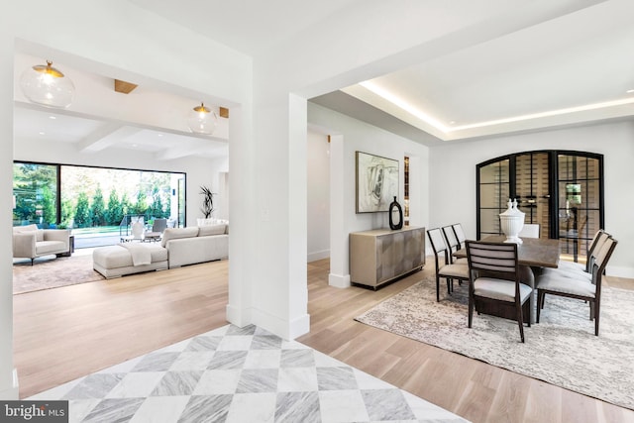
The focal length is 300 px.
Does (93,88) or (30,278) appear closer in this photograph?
(93,88)

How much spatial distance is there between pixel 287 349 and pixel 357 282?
6.57ft

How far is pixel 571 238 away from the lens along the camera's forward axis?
539cm

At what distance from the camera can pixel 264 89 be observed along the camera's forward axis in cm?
288

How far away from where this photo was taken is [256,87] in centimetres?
297

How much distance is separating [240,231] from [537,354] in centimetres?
280

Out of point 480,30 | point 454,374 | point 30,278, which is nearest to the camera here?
point 480,30

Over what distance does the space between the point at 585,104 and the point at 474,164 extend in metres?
2.04

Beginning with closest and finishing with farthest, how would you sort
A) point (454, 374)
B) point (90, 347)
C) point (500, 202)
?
point (454, 374) → point (90, 347) → point (500, 202)

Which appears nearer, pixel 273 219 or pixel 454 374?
pixel 454 374

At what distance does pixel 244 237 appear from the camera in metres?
2.97

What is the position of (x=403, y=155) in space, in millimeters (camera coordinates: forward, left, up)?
(5887, -1723, 1123)

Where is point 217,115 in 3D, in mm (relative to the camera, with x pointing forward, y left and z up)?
(5496, 1848, 1784)

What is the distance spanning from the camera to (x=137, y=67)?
2.18 metres

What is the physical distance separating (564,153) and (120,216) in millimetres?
11285

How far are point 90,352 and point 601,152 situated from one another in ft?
24.7

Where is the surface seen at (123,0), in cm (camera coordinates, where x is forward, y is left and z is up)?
(212, 139, 151)

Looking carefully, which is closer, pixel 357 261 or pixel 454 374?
pixel 454 374

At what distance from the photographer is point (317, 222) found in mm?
6281

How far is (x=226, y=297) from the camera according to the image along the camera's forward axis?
12.6 ft

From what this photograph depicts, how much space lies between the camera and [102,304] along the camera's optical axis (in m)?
3.61

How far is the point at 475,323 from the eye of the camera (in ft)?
9.89

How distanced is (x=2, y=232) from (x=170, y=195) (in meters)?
8.79
